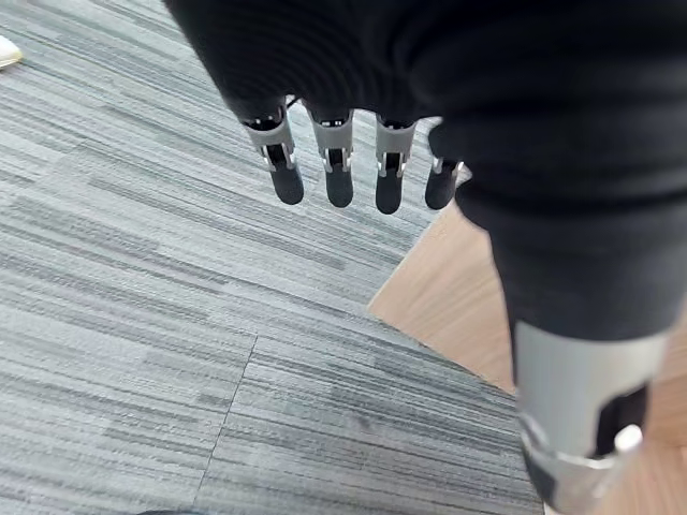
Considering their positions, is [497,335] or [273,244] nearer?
[497,335]

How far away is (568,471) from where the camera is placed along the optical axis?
0.077 metres

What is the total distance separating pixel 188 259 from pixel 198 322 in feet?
0.371

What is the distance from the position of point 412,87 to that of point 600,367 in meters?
0.063

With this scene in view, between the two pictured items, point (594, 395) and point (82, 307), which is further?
point (82, 307)

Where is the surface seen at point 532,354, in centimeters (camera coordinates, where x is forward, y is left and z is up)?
(6.9, -3.7, -1.6)

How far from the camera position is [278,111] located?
104mm

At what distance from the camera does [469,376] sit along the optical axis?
61.8cm

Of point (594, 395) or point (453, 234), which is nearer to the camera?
point (594, 395)

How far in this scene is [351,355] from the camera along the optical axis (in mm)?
549

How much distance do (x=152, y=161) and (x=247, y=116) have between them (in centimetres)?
63.8

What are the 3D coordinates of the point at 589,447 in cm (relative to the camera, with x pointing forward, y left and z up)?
(7.1, -5.0, -3.6)

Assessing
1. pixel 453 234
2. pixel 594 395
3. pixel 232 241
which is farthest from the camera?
pixel 232 241

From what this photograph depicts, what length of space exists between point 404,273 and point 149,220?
0.419 m

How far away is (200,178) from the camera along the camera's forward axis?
0.636 meters

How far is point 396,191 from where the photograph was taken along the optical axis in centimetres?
17.8

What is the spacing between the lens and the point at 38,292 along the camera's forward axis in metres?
0.437

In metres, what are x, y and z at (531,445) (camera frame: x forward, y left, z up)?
(0.080, -0.042, -0.039)

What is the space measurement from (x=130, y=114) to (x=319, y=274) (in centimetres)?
49.1

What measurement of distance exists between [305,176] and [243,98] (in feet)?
2.268

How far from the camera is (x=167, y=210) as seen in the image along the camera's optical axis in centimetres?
57.2

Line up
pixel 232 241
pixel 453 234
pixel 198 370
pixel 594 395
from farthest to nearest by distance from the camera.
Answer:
pixel 232 241 → pixel 198 370 → pixel 453 234 → pixel 594 395

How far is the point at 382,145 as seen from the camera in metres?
0.152
